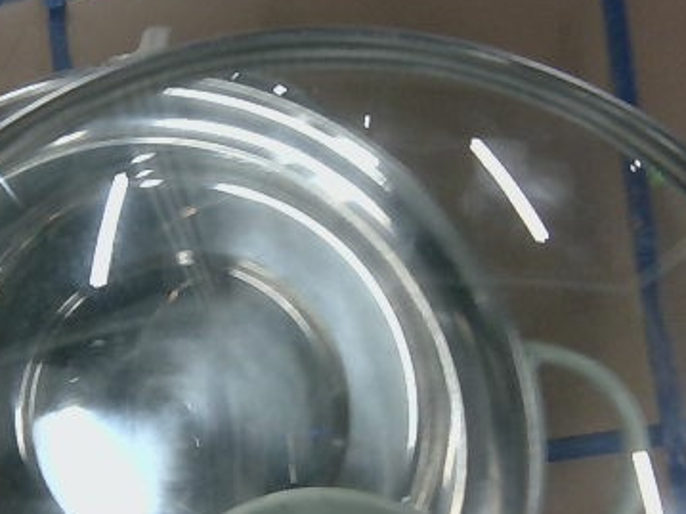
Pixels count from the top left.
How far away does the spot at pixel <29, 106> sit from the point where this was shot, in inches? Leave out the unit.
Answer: 8
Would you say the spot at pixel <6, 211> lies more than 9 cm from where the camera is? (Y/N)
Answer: Y
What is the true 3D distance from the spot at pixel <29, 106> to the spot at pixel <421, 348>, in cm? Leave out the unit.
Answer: 12
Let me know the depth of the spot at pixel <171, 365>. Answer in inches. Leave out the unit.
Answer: 10
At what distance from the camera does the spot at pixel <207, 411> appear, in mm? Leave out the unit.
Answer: 254
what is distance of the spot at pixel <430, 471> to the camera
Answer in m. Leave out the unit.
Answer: 0.26
